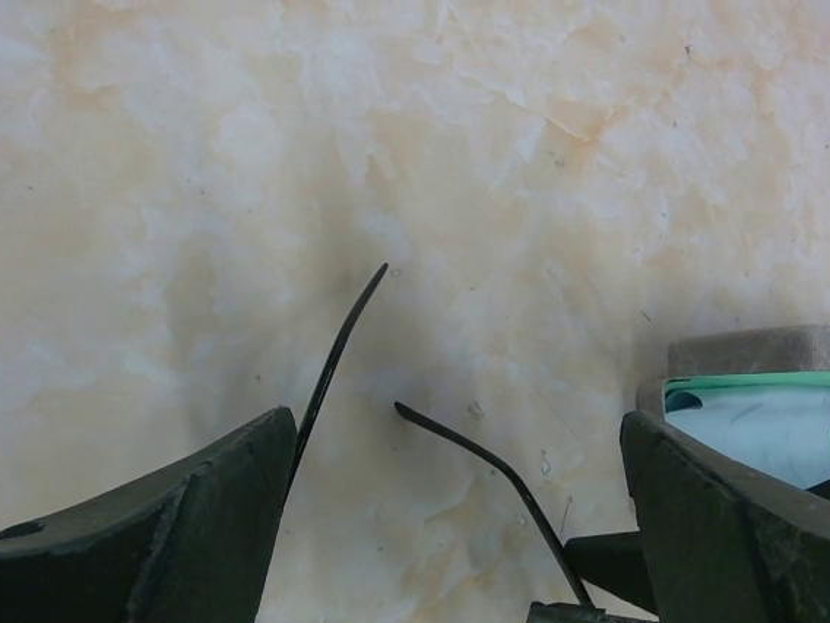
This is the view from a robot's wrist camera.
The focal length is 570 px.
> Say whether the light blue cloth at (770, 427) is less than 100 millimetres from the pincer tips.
no
